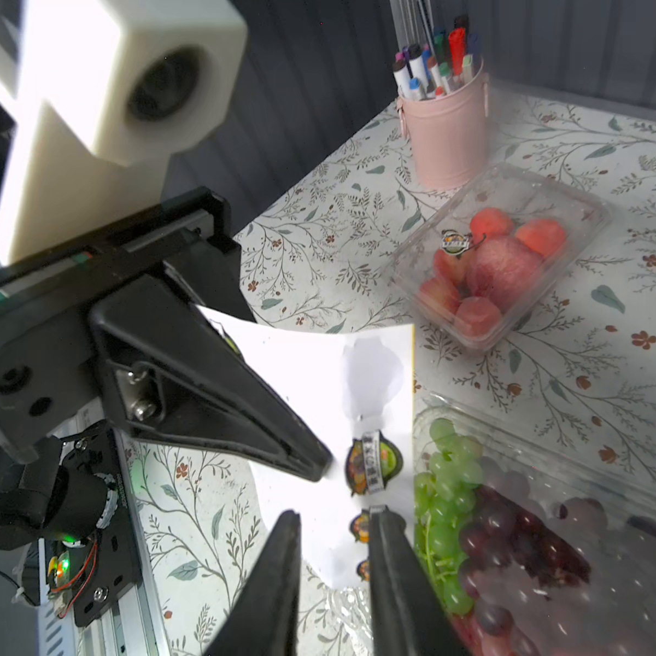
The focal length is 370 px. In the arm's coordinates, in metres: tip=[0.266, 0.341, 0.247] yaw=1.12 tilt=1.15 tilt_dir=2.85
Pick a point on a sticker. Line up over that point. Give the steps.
Sticker: pixel (375, 461)
Where the gripper would land: (366, 546)
Offset right in the picture ≈ 0.009 m
Offset up in the picture ≈ 0.016 m
Picture right, in the arm's axes = (cos(yaw), sin(yaw)) = (cos(1.12), sin(1.12)) = (0.436, 0.900)
Picture up, in the arm's axes = (-sin(yaw), cos(yaw)) = (-0.900, 0.436)
Move = offset right × picture right + offset up × picture up = 0.009 × (0.436, 0.900) + 0.016 × (-0.900, 0.436) = (-0.010, 0.015) m
New position = tip + move = (0.266, 0.341) + (-0.010, 0.015) = (0.256, 0.356) m
Length of the move = √((-0.010)² + 0.015²) = 0.018 m
Lined up already (within 0.02 m)? 0.018 < 0.02, so yes
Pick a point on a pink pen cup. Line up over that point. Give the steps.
Pink pen cup: pixel (445, 124)
Where the gripper would land: (366, 546)
Offset right in the picture ≈ 0.077 m
Offset up in the picture ≈ 0.407 m
Picture right, in the arm's axes = (cos(yaw), sin(yaw)) = (cos(1.12), sin(1.12)) = (0.436, 0.900)
Picture up, in the arm's axes = (-sin(yaw), cos(yaw)) = (-0.900, 0.436)
Move = offset right × picture right + offset up × picture up = 0.077 × (0.436, 0.900) + 0.407 × (-0.900, 0.436) = (-0.333, 0.247) m
New position = tip + move = (0.266, 0.341) + (-0.333, 0.247) = (-0.067, 0.588) m
Length of the move = √((-0.333)² + 0.247²) = 0.415 m
Lined up already (within 0.02 m)? 0.415 ≥ 0.02, so no
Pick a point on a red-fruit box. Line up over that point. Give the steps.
Red-fruit box: pixel (478, 265)
Where the gripper would land: (366, 546)
Offset right in the picture ≈ 0.071 m
Offset up in the picture ≈ 0.218 m
Picture right, in the arm's axes = (cos(yaw), sin(yaw)) = (cos(1.12), sin(1.12)) = (0.436, 0.900)
Picture up, in the arm's axes = (-sin(yaw), cos(yaw)) = (-0.900, 0.436)
Move = offset right × picture right + offset up × picture up = 0.071 × (0.436, 0.900) + 0.218 × (-0.900, 0.436) = (-0.165, 0.159) m
New position = tip + move = (0.266, 0.341) + (-0.165, 0.159) = (0.101, 0.500) m
Length of the move = √((-0.165)² + 0.159²) = 0.229 m
Lined up already (within 0.02 m)? 0.229 ≥ 0.02, so no
